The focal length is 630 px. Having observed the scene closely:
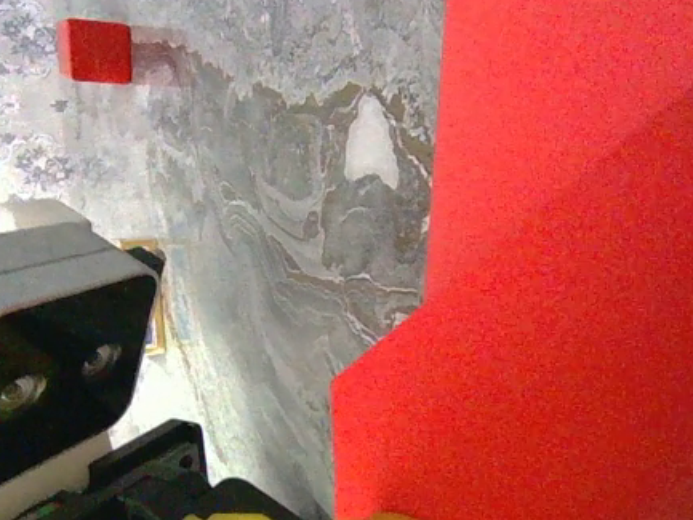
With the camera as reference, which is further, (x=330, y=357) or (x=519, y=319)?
(x=330, y=357)

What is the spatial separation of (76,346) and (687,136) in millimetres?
104

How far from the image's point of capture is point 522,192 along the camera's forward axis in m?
0.09

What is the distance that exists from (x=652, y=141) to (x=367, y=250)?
0.242 ft

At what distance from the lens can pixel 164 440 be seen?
17.7cm

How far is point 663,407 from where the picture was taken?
0.07 meters

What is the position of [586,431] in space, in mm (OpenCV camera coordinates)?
(28, 20, 72)

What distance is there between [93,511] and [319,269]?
7.6 cm

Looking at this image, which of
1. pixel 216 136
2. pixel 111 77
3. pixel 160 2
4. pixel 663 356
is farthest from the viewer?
pixel 111 77

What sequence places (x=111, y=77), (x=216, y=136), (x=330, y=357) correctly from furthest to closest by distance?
(x=111, y=77) > (x=216, y=136) > (x=330, y=357)

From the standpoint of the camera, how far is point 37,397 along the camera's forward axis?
11.4cm

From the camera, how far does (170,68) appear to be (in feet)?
0.88

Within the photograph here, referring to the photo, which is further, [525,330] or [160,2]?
[160,2]

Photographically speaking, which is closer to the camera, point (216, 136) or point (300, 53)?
point (300, 53)

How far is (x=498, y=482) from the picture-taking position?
78mm

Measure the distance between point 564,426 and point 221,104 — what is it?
0.556 ft

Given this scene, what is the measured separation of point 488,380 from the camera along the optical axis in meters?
0.08

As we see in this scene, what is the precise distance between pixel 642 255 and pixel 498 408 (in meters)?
0.03

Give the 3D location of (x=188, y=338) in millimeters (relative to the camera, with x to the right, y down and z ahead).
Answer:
(-71, 36, 281)

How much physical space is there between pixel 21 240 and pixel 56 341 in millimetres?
21

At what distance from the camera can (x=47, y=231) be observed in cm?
12.3

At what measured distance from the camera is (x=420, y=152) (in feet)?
0.37

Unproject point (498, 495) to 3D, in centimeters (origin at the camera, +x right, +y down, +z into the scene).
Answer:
(2.0, 3.0, 7.8)
